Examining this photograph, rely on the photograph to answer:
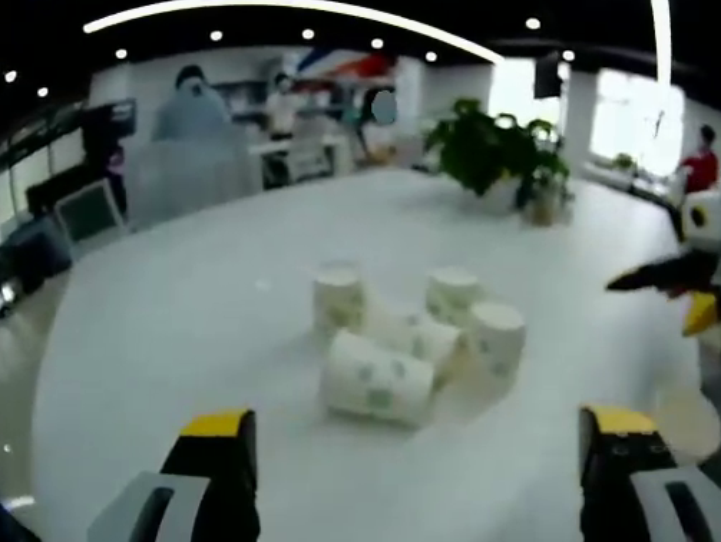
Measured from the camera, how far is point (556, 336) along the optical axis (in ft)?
1.04

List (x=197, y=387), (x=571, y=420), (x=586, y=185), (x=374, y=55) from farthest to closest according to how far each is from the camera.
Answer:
(x=374, y=55) > (x=586, y=185) > (x=197, y=387) > (x=571, y=420)

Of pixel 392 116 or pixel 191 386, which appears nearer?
pixel 191 386

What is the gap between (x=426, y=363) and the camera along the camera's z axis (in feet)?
0.77

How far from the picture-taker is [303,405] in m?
0.26

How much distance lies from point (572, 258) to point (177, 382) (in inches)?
27.28

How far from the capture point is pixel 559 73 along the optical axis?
1.35 m

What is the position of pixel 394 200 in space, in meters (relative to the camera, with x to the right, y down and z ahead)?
(0.096, -0.205, 0.862)

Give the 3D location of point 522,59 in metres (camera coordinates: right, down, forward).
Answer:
(2.598, -3.756, 3.798)

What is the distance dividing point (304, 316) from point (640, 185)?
3.25m

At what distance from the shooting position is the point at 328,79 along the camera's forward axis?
181.75 inches

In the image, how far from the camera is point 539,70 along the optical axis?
159.0cm

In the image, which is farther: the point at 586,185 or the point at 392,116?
the point at 392,116

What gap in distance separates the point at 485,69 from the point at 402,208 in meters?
5.50

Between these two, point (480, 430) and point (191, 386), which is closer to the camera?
point (480, 430)

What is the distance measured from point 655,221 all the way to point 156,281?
1.68 m

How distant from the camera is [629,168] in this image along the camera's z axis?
266.6cm

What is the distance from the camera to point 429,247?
0.56 metres

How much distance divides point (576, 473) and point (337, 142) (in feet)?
10.15

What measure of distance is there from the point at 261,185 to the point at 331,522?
288.2 centimetres

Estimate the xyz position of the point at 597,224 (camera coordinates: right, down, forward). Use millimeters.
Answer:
(713, -154, 720)

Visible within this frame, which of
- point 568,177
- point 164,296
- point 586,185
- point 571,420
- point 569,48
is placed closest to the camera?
point 571,420

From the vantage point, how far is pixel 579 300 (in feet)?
1.25
